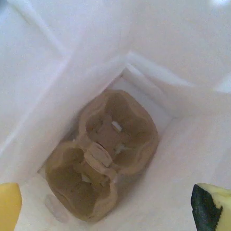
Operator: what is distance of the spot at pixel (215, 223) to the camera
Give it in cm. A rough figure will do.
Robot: approximately 8 cm
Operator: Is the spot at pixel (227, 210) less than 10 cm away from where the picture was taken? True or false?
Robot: true
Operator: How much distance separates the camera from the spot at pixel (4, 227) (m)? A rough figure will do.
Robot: approximately 0.08 m
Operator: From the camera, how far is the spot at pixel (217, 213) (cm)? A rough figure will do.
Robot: approximately 7 cm
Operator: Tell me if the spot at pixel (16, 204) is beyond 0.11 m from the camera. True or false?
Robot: false
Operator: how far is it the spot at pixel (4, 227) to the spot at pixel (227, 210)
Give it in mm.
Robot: approximately 84 mm
